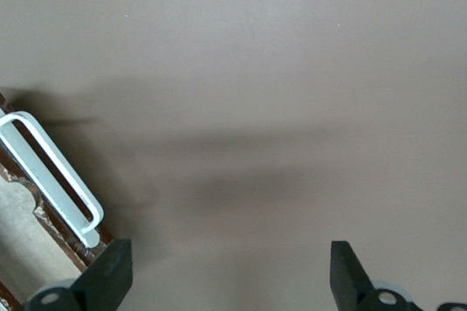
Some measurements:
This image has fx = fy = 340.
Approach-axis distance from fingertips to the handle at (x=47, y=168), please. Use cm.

26.5 cm.

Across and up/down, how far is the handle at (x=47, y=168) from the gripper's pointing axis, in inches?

9.9 in to the left; 2.1 in down.

